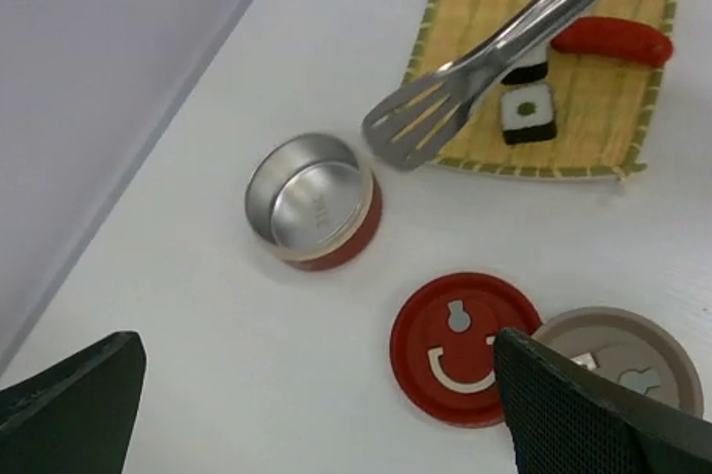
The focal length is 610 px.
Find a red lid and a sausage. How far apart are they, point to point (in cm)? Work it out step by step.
Red lid: at (444, 328), depth ~ 46.4 cm
Sausage: at (592, 35), depth ~ 48.2 cm
Difference in the image plane ~ 26.3 cm
Depth difference = 48.2 - 46.4 = 1.8 cm
Total distance = sqrt(difference in the image plane**2 + depth difference**2) = sqrt(26.3**2 + 1.8**2) = 26.4 cm
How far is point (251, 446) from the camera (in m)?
0.512
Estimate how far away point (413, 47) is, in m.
0.576
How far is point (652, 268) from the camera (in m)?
0.433
